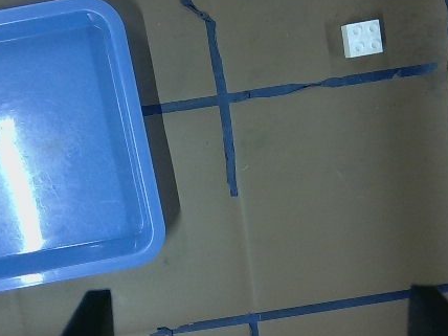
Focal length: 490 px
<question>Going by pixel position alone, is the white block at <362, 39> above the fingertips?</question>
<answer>yes</answer>
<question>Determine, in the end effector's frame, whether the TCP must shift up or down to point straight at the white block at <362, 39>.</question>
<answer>up</answer>
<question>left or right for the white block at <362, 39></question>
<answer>right</answer>
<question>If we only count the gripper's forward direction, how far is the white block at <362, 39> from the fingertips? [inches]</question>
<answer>about 12.6 in</answer>
